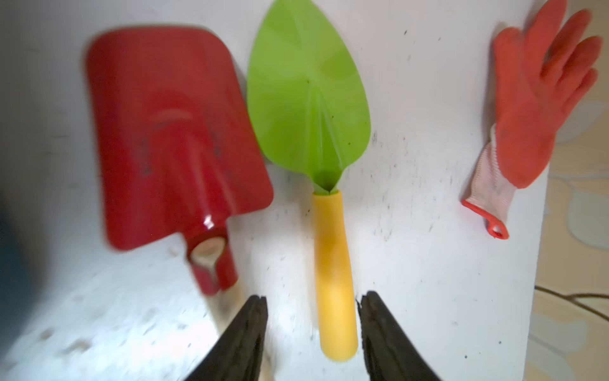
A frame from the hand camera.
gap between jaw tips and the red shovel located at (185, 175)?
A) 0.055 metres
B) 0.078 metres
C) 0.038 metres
B
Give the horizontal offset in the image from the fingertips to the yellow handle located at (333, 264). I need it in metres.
Right: 0.013 metres.
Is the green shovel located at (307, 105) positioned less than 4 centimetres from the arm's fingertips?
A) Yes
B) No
B
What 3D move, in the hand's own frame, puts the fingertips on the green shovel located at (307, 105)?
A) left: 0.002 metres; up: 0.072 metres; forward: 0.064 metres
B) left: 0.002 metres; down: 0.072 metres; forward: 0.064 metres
A
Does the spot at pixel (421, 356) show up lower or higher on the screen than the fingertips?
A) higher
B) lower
B
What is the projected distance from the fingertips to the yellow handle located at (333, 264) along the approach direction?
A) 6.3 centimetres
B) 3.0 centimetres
B
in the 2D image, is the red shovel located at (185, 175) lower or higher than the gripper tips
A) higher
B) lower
A
